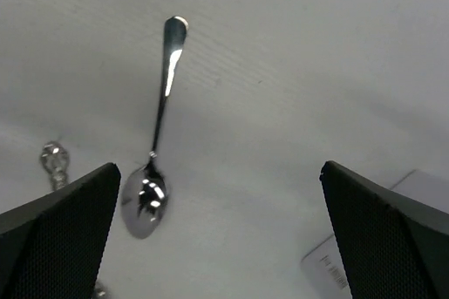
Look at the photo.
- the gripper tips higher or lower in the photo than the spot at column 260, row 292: Higher.
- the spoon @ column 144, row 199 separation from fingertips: 13 cm.
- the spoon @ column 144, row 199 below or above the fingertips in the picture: Below.
